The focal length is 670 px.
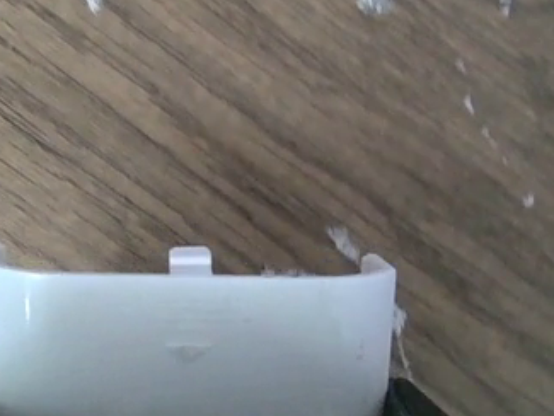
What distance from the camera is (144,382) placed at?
0.261ft

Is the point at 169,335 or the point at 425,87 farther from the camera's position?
the point at 425,87

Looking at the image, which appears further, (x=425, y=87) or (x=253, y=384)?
(x=425, y=87)

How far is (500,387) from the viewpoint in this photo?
0.15 meters

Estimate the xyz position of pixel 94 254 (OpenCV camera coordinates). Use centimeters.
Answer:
(-3.9, 1.0, 13.8)

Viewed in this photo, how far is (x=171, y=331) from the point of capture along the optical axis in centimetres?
7.9

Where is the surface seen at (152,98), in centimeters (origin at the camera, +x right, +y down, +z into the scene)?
(-2.7, -2.4, 14.2)

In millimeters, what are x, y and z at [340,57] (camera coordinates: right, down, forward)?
(14, -34, 150)

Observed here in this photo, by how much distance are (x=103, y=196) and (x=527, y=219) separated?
0.09 m

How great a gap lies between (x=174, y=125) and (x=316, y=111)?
0.03 metres

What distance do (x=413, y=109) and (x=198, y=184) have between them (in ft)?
0.17

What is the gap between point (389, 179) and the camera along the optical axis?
15.0 cm

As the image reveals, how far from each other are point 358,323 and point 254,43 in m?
0.08

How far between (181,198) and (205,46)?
0.03m

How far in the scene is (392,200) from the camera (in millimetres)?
150

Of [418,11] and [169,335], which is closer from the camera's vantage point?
[169,335]

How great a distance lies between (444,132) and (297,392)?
8.8 cm

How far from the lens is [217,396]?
0.08m

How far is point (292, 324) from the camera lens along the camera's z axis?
0.08m

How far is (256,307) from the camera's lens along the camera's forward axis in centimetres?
8.0

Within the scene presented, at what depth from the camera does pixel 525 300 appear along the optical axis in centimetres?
15.3
